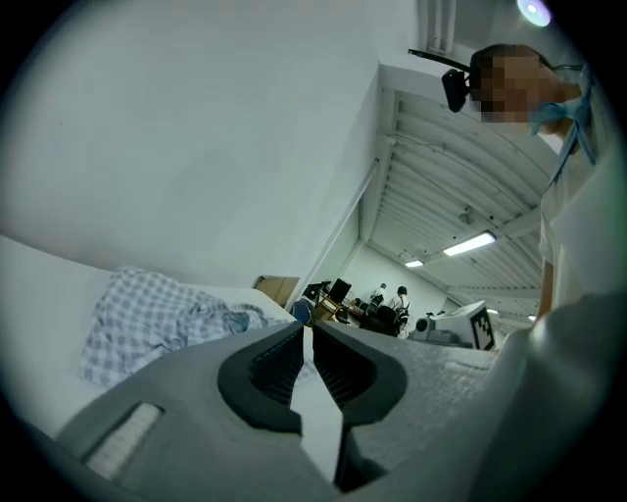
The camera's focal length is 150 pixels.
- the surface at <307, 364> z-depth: 28.9 cm
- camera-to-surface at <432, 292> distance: 384.9 cm
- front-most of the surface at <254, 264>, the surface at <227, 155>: the surface at <227, 155>
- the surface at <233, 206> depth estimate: 47.8 cm
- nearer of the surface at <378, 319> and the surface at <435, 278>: the surface at <378, 319>
